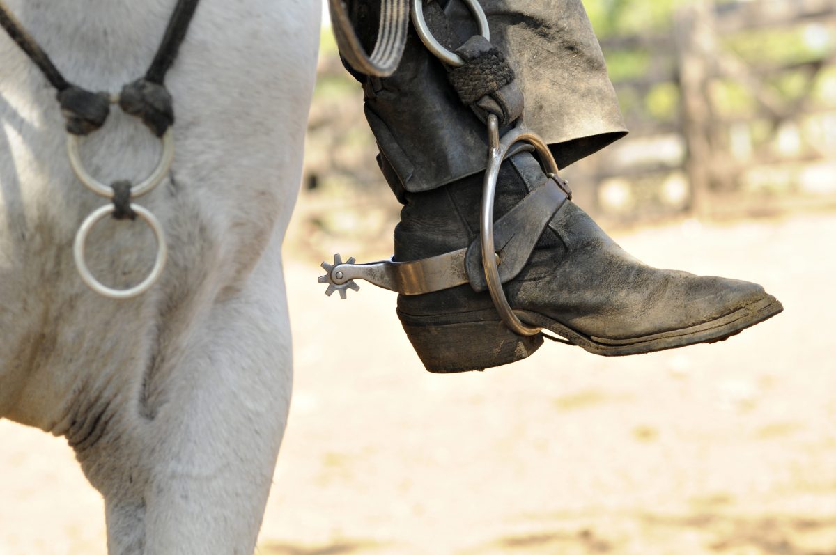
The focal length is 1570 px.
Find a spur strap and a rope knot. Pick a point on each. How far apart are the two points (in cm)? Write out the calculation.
Spur strap: pixel (461, 260), depth ≈ 120.1 cm
Rope knot: pixel (486, 82), depth ≈ 116.3 cm
Gap in the image plane ≈ 13.3 cm
Depth gap = 120.1 - 116.3 = 3.8 cm
Total distance = √(gap in the image plane² + depth gap²) = √(13.3² + 3.8²) = 13.8 cm
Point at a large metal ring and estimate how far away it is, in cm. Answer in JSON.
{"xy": [488, 213], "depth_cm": 116.1}
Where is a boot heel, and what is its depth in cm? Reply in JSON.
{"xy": [467, 345], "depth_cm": 123.6}
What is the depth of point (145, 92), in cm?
100.2
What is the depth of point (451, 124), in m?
1.191
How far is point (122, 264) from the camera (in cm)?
102.8
